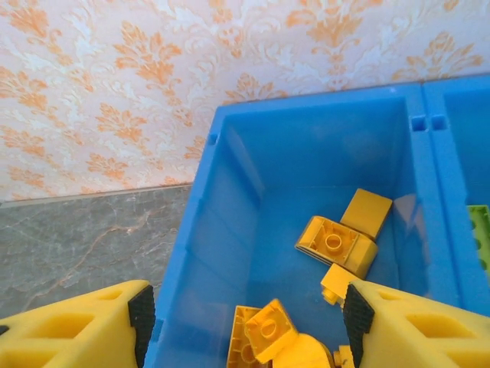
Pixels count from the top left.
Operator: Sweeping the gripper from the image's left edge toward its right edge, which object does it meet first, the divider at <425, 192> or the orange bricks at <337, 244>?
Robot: The orange bricks
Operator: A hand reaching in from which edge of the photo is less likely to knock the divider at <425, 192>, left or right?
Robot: Left
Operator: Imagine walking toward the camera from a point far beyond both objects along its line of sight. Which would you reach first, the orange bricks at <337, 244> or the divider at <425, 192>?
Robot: The orange bricks
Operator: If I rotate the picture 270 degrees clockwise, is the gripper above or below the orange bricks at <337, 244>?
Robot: Below
